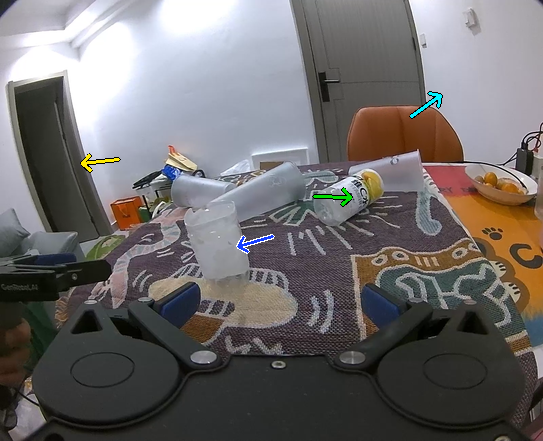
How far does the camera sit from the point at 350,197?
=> 38.3 centimetres
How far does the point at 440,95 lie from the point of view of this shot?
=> 122.6 centimetres
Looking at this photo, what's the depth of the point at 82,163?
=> 210.5 centimetres
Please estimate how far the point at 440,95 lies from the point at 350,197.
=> 148.6 centimetres
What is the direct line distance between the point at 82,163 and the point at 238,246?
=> 286.0 centimetres
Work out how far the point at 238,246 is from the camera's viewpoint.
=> 28.7 centimetres
